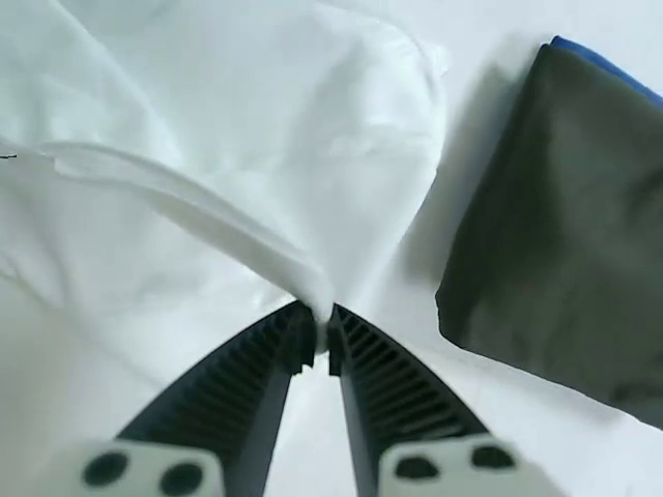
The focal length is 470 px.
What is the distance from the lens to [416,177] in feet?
0.80

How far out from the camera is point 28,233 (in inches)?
9.05

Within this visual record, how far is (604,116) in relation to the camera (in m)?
0.23

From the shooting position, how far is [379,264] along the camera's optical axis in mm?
250

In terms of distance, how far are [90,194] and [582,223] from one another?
0.769ft

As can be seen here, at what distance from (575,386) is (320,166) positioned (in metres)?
0.17

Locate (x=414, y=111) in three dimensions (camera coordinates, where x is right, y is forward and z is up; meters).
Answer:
(0.038, 0.240, 0.071)

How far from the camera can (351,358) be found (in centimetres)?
10.9

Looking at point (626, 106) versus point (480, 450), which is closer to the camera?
point (480, 450)

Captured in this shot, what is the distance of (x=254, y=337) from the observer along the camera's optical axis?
0.11m

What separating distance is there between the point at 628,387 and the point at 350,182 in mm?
174

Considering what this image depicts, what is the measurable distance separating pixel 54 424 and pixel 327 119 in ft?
0.69

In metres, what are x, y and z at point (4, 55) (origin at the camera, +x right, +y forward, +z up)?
(-0.161, 0.221, 0.093)

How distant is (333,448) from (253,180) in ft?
0.50

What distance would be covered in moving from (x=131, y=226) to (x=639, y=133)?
0.25m

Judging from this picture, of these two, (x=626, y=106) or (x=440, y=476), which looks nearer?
(x=440, y=476)

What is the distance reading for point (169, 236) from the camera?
228 mm

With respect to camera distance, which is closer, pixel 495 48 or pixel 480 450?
pixel 480 450

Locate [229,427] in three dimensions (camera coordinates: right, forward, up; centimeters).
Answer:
(-2.1, 8.7, -3.3)

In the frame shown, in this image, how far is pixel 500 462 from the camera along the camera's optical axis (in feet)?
0.25

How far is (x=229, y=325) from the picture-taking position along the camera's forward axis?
0.24 metres
